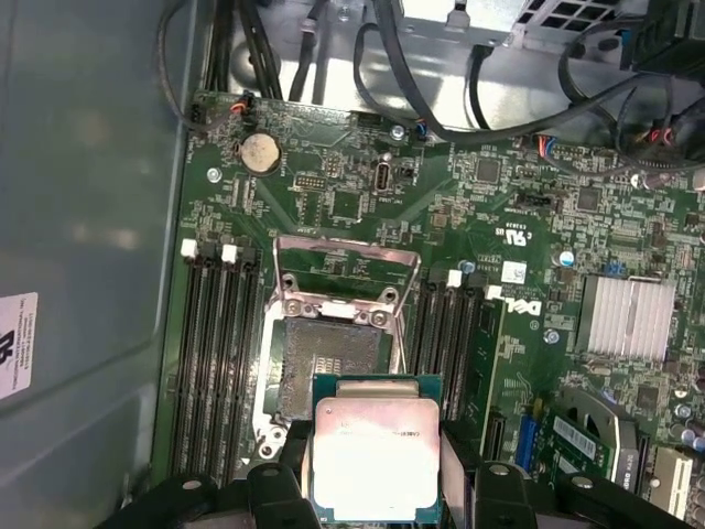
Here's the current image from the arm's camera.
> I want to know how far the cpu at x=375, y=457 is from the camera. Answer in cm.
14.8 cm
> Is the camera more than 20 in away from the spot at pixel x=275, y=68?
No
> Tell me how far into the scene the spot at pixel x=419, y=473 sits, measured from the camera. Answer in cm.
14.9 cm
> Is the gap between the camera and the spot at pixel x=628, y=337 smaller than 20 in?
Yes
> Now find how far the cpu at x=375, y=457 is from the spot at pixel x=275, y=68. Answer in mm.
209 mm
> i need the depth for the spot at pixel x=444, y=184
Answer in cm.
23.9 cm
